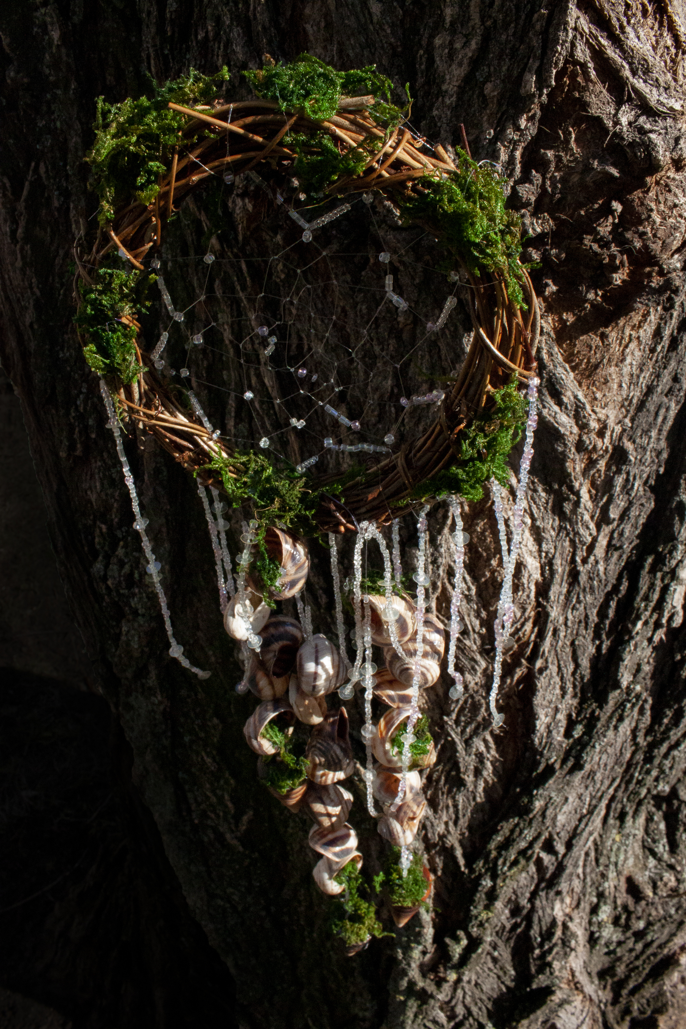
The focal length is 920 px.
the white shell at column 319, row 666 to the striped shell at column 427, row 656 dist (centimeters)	6.3
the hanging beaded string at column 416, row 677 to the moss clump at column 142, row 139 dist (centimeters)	31.0
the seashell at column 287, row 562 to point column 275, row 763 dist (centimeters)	14.0
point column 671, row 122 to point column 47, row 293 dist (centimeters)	40.2
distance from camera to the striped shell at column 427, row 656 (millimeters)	525
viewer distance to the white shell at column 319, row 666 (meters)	0.509
